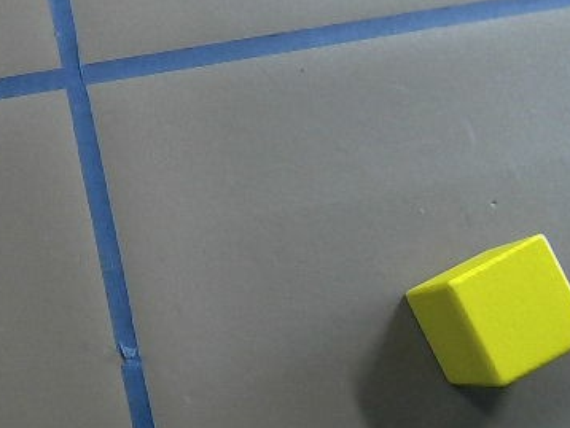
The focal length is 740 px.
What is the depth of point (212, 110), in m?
0.35
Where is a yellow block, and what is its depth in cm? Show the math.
Position in the image: (495, 317)
Opposite edges: (434, 349), (567, 281)
Apparent span = √((567 − 434)² + (349 − 281)²) = 149 px
True span ≈ 6.3 cm
Depth = focal length × true span / apparent span = 740 × 6.3 / 149 = 31.3 cm
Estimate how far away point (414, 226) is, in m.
0.36
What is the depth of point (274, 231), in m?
0.35
